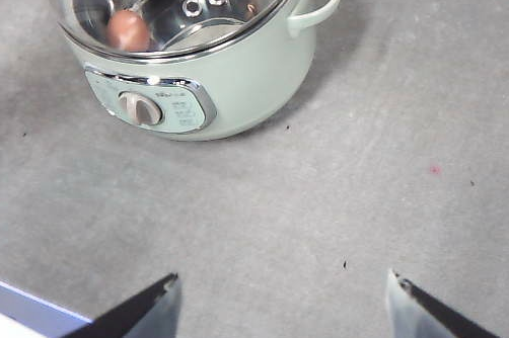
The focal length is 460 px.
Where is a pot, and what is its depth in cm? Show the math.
Location: (225, 77)
Endpoints: (71, 48), (314, 48)
Size in pixels = 314 − 71 = 243 px
Real size ≈ 22.5 cm
Depth = focal length × real size ÷ size in pixels = 460 × 22.5 ÷ 243 = 42.6 cm
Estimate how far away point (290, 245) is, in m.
0.43
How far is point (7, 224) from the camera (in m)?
0.47
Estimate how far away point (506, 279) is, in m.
0.40
